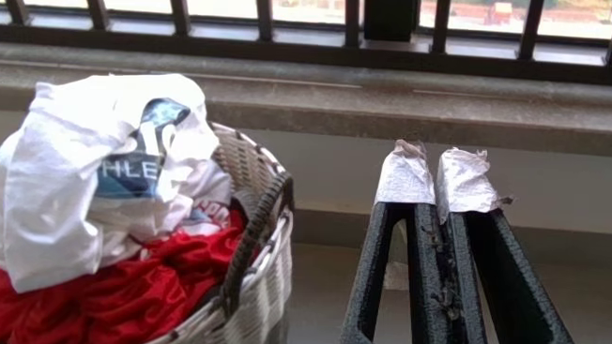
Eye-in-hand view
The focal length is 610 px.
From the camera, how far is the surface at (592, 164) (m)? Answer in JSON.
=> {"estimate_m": 0.861}
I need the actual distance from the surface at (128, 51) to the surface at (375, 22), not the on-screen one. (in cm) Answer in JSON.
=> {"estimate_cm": 38.6}
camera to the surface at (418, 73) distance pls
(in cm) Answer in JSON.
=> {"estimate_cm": 92.2}
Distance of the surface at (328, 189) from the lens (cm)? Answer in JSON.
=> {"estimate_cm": 98.6}
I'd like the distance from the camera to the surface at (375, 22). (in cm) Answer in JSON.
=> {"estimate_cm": 91.8}
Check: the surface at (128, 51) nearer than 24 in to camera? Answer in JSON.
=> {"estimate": false}
